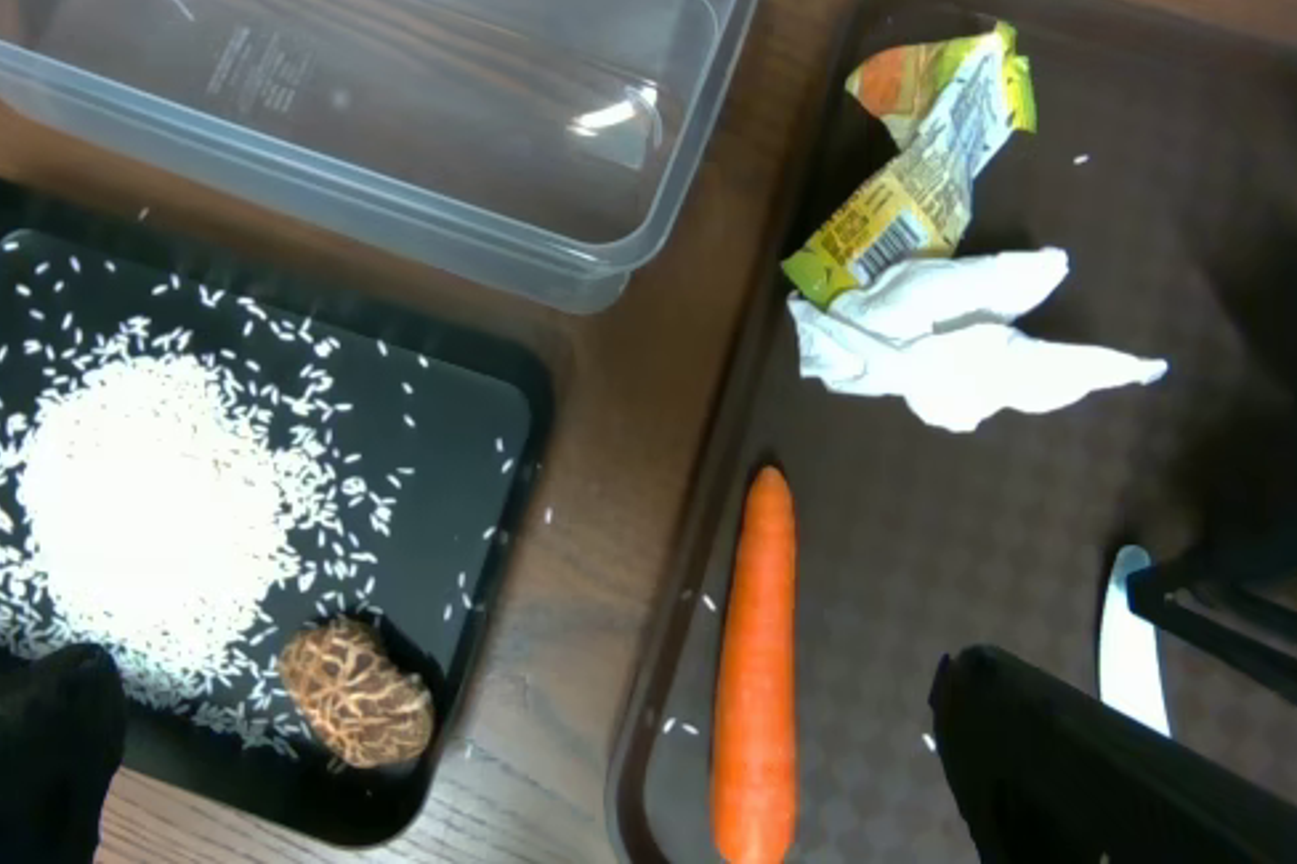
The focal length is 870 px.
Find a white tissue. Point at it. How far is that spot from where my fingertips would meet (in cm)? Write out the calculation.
Where the fingertips would meet: pixel (527, 692), depth ≈ 9.5 cm
White tissue: pixel (915, 341), depth ≈ 32.6 cm
Forward = object depth - fingertip depth = 32.6 - 9.5 = 23.1 cm
Right of the fingertips ≈ 14.5 cm
Down from the fingertips ≈ -5.1 cm
Straight-line distance = √(forward² + right² + down²) = √(23.1² + 14.5² + (-5.1)²) = 27.7 cm
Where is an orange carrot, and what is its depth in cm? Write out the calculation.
Location: (756, 798)
Edges: (721, 665), (793, 665)
Size in pixels = 793 - 721 = 72 px
Real size ≈ 2.6 cm
Depth = focal length × real size / size in pixels = 870 × 2.6 / 72 = 31.4 cm
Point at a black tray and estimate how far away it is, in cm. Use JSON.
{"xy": [1210, 214], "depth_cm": 36.4}
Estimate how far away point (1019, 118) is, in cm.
35.5
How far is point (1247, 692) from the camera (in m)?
0.326
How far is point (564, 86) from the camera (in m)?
0.383
